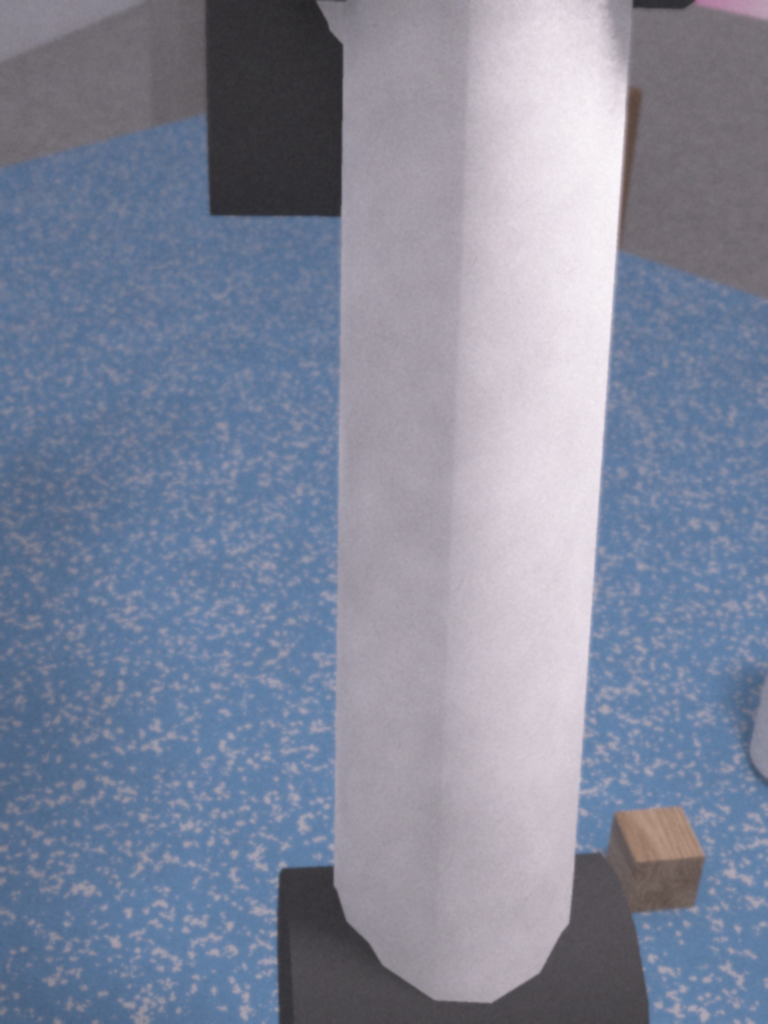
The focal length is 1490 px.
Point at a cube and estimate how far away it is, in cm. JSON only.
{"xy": [656, 858], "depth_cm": 71.6}
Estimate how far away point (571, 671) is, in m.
0.444
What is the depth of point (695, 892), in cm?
73.2
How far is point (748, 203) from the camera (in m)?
3.568
